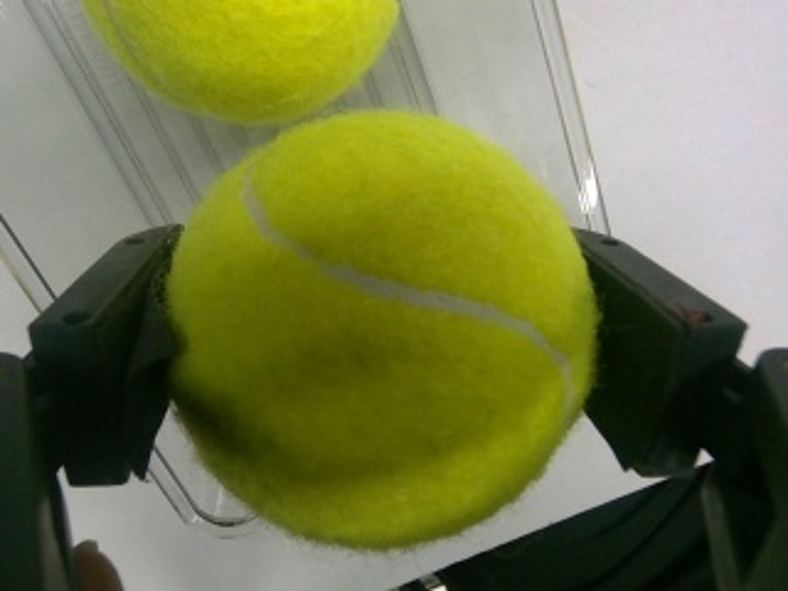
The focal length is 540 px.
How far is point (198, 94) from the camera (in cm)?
10.1
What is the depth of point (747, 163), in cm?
18.1
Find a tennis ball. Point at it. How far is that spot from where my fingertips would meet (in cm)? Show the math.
Where the fingertips would meet: pixel (366, 272), depth ≈ 10.8 cm
Tennis ball: pixel (249, 62), depth ≈ 9.4 cm
Forward = object depth - fingertip depth = 9.4 - 10.8 = -1.4 cm
Right of the fingertips ≈ -2.1 cm
Down from the fingertips ≈ -3.6 cm
Total distance = √(forward² + right² + down²) = √((-1.4)² + (-2.1)² + (-3.6)²) = 4.4 cm
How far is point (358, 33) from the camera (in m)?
0.098
